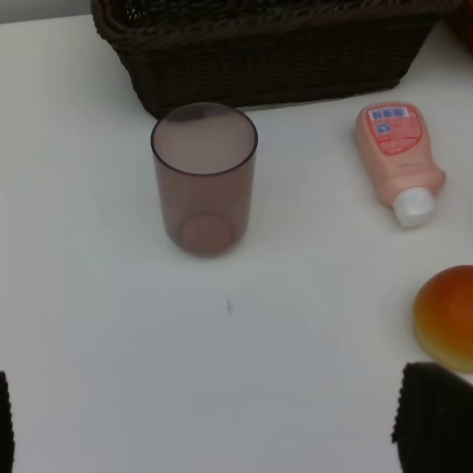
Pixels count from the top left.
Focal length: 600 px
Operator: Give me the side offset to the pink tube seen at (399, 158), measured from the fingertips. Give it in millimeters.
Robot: Roughly 156 mm right.
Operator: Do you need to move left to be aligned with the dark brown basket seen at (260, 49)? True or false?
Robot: False.
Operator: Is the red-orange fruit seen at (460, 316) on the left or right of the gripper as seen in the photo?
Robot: Hmm, right.
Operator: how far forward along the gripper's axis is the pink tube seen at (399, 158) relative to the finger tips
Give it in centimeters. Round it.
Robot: 33 cm or so.
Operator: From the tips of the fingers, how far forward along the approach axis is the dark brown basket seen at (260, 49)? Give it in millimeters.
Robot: Around 385 mm to go.
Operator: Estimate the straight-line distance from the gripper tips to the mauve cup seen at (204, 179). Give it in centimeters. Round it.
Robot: Looks like 24 cm.
